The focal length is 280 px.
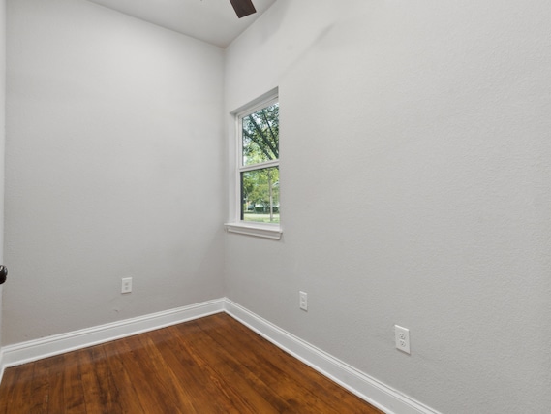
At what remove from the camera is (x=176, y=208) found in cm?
262

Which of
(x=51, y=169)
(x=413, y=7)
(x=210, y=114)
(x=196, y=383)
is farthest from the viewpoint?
(x=210, y=114)

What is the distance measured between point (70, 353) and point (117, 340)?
31 cm

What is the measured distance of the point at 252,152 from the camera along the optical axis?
8.96 ft

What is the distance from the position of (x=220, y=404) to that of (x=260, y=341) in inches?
27.8

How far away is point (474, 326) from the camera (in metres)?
1.14

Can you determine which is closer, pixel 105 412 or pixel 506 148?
pixel 506 148

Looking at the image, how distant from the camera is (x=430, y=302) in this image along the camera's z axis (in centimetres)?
129

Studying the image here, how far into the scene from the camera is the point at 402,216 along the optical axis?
1.39 m

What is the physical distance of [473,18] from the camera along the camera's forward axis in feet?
3.76

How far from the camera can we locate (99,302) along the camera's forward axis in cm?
225

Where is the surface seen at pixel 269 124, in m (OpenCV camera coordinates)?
(-0.05, -0.73, 2.50)

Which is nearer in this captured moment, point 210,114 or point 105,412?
point 105,412

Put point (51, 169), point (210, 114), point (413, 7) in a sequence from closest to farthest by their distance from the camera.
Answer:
point (413, 7) → point (51, 169) → point (210, 114)

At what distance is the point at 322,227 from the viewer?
181cm

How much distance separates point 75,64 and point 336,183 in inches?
85.3

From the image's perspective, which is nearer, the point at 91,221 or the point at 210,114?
the point at 91,221

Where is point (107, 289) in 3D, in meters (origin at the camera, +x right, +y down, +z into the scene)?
(-1.35, 0.67, 2.28)

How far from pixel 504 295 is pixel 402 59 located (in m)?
1.14

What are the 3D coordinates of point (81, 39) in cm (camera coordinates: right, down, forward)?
(-149, -129, 218)

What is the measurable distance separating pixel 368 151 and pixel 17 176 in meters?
2.32

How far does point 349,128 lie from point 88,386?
2.17 m

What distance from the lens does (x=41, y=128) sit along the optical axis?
2029 mm
